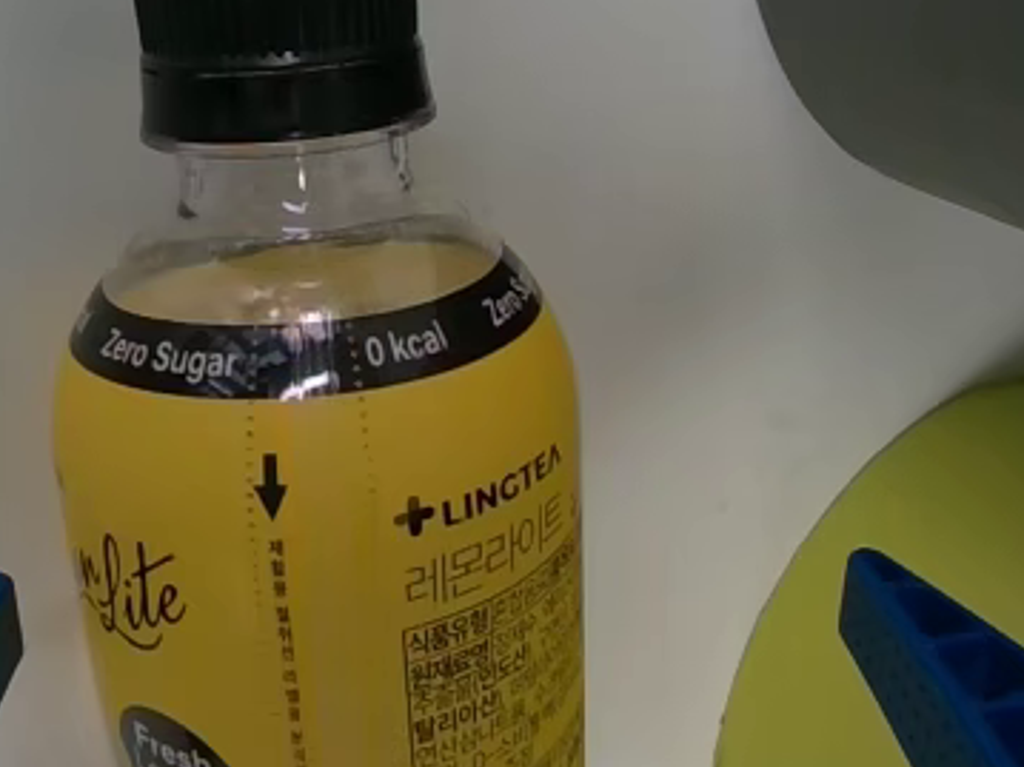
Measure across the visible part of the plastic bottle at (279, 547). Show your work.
Actual size ≈ 5.8 cm
Edge pixels: (68, 552), (579, 541)
Apparent size = √((579 − 68)² + (552 − 541)²) = 511 px
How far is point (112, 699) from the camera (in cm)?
12.8
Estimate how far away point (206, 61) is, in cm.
11.1
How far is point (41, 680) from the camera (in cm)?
16.4
